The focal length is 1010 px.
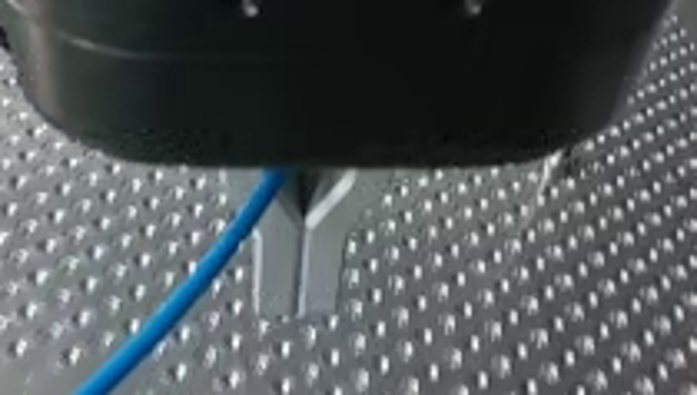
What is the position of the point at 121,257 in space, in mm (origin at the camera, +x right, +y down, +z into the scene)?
(-94, 25, 410)

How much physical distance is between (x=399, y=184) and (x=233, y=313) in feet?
0.443

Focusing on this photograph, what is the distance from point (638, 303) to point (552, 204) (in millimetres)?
72

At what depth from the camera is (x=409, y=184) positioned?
508 millimetres

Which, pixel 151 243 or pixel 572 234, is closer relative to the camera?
pixel 151 243

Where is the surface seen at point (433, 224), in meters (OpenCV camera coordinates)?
(0.040, 0.013, 0.484)

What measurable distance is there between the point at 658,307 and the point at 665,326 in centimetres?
1.0

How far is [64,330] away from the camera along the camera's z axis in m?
0.370

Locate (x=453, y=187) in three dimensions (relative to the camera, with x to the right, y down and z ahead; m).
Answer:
(0.052, -0.005, 0.513)

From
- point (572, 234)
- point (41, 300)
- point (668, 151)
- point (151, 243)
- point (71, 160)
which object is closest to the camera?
point (41, 300)

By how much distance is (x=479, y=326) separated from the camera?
17.03 inches

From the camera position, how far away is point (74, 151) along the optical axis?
1.516 ft

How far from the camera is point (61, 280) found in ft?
1.282

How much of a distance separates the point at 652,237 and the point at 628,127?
0.107 m

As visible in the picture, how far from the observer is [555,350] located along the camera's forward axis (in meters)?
0.432

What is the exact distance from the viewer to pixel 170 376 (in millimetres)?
369

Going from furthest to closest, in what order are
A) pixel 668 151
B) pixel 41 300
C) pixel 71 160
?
pixel 668 151, pixel 71 160, pixel 41 300

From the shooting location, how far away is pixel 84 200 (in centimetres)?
43.5

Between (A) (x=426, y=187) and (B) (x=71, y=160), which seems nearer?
(B) (x=71, y=160)

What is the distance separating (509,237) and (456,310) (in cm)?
6.6

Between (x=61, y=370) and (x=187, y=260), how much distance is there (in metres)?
0.083

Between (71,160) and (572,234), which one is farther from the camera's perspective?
(572,234)

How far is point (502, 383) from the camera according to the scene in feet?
1.336
